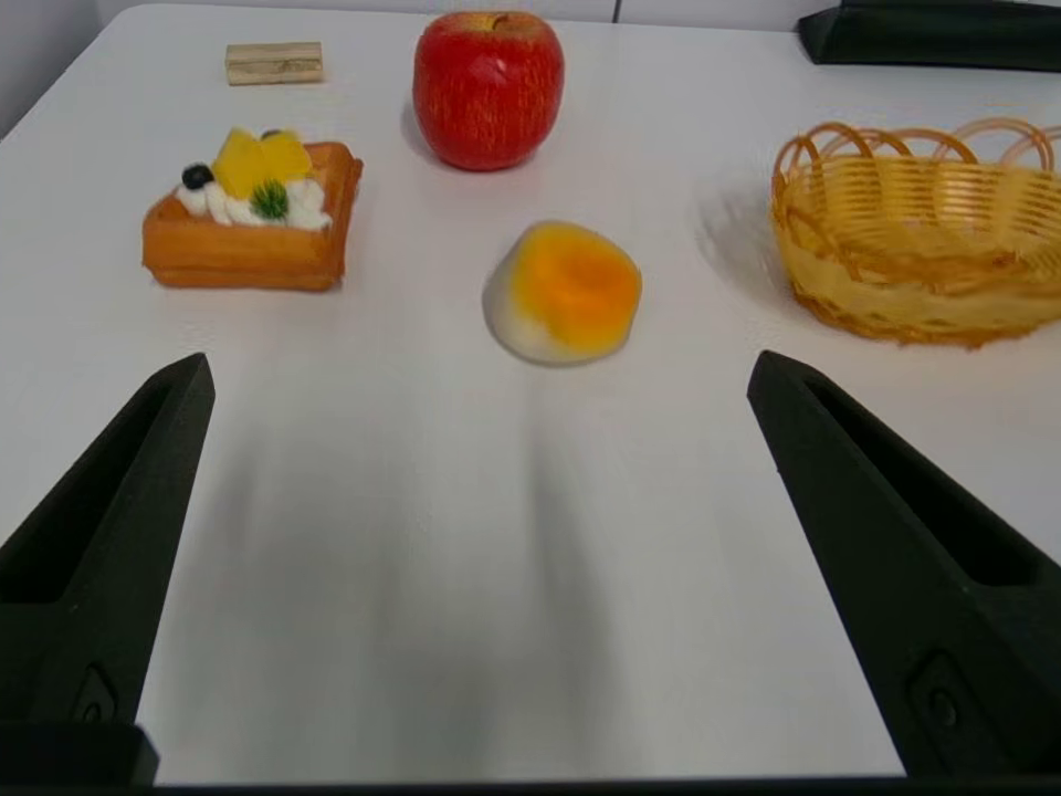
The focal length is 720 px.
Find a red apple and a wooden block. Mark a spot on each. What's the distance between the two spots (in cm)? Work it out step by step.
Red apple: at (487, 75), depth ≈ 33.7 cm
Wooden block: at (286, 62), depth ≈ 44.8 cm
Offset across the image ≈ 13.3 cm
Depth offset = 44.8 - 33.7 = 11.1 cm
Straight-line distance = √(offset across the image² + depth offset²) = √(13.3² + 11.1²) = 17.3 cm
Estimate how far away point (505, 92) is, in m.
0.341
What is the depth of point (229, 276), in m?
0.302
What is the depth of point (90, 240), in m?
0.337
